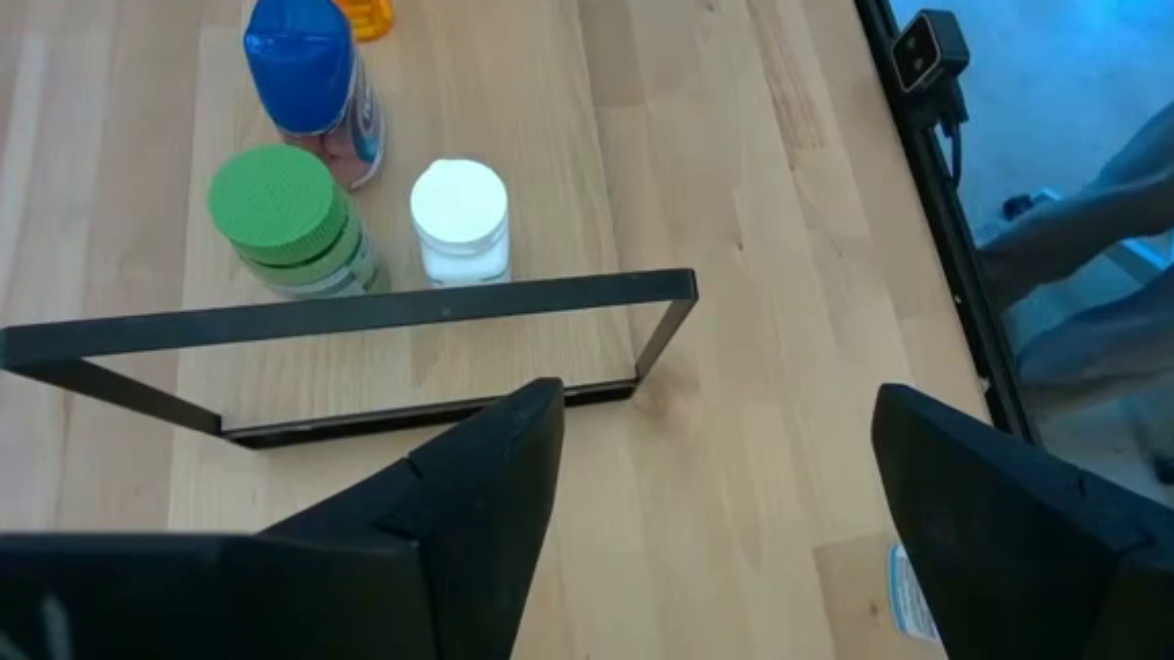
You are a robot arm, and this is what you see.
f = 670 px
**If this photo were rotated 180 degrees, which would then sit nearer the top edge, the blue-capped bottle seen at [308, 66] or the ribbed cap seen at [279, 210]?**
The ribbed cap

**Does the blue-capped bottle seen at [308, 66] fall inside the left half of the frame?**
Yes

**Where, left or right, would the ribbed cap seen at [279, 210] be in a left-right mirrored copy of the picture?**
Right

